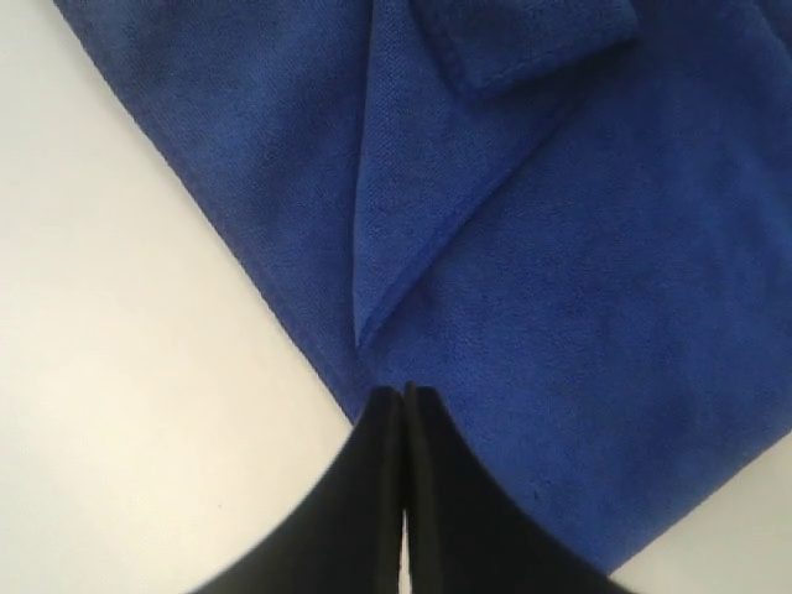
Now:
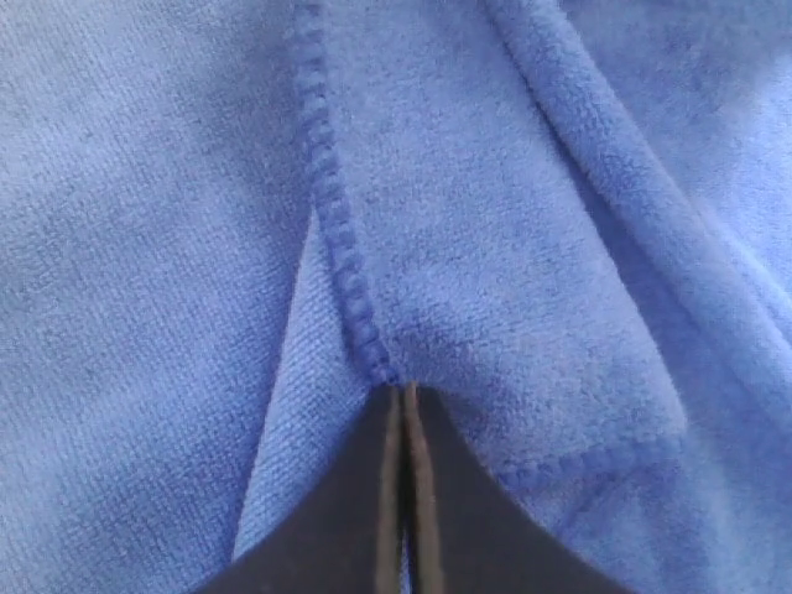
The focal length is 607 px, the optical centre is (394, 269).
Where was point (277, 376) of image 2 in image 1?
[375, 12]
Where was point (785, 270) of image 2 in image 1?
out of view
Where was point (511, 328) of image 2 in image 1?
out of view
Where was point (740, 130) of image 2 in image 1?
out of view
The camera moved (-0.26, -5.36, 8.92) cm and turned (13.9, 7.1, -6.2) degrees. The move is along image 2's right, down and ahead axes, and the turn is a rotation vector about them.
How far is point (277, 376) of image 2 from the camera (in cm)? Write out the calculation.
Same point in image 1: (375, 12)
Lens distortion: small
With the camera's turn undone = (375, 12) rotated by (-13.9, -7.1, 6.2) degrees = (321, 166)
Shift in y = 166 - 376 = -210 px
Pixels from centre = 166 - 269 = -103 px
Depth = (focal length · move down - pixels from centre · move ahead) / shift = (607 · (-5.36) - (-103) · 8.92) / (-210) = (-3253.52 - (-918.76)) / (-210) = -2334.76 / (-210) = 11.1 cm
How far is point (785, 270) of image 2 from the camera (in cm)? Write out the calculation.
Same point in image 1: out of view, so can't triangulate
Depth ≈ 16.1 cm
